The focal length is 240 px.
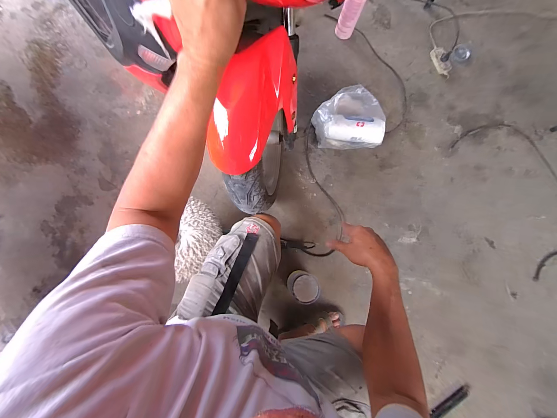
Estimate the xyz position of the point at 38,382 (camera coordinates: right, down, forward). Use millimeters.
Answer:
(-142, 103, 139)

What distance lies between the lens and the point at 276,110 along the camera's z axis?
53.1 centimetres

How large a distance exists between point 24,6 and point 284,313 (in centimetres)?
163.9

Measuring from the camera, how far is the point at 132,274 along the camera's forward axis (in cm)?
24.3

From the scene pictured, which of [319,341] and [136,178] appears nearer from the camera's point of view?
[136,178]

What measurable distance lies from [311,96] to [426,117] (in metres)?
0.501

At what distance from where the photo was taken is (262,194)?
24.38 inches

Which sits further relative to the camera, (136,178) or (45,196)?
(45,196)

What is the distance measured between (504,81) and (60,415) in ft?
5.285

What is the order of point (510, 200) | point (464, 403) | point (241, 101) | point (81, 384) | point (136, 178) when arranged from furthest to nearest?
point (510, 200) → point (464, 403) → point (241, 101) → point (136, 178) → point (81, 384)

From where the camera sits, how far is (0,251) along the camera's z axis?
0.840m

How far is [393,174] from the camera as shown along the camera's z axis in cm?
97.4

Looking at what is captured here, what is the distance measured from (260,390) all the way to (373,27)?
55.97 inches

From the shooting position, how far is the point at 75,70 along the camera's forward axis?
96.4 cm

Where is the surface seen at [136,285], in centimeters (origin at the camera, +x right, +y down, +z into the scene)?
(-13.7, 7.3, 22.6)

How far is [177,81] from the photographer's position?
1.018 ft

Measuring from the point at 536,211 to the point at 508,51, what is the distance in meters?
0.758

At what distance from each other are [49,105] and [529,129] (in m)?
2.060

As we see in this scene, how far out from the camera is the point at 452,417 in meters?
0.857

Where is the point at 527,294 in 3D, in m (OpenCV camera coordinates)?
(0.998, 0.343, 0.943)

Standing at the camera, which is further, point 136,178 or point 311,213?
point 311,213

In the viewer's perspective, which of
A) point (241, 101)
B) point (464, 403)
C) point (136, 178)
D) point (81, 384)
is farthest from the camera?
point (464, 403)

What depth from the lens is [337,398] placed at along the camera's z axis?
0.443m
